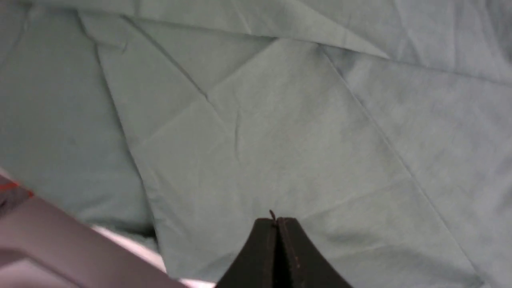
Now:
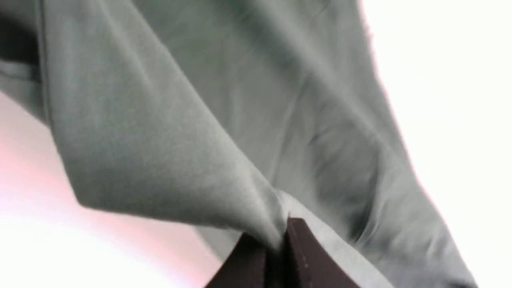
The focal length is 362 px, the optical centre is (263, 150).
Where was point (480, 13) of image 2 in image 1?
out of view
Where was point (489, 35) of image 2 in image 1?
out of view
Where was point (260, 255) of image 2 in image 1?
on the gripper
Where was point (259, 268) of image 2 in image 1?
on the gripper
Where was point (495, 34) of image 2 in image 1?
out of view
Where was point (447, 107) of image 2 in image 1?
out of view
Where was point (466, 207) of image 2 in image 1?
out of view
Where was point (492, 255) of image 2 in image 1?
out of view
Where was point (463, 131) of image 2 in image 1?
out of view
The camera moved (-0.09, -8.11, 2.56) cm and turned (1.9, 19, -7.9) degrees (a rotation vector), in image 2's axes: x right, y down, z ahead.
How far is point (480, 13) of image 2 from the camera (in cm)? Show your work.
Match in image 1: out of view, so can't triangulate
Estimated depth ≈ 36.3 cm
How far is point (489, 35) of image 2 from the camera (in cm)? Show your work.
Match in image 1: out of view, so can't triangulate
Estimated depth ≈ 36.7 cm
